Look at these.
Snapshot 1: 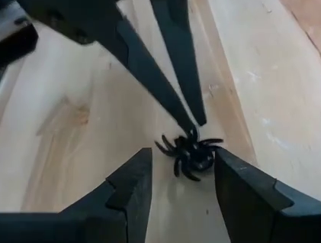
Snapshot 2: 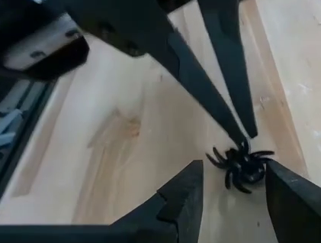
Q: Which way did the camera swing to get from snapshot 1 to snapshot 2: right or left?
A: Left.
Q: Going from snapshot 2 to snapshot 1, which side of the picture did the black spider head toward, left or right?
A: Left.
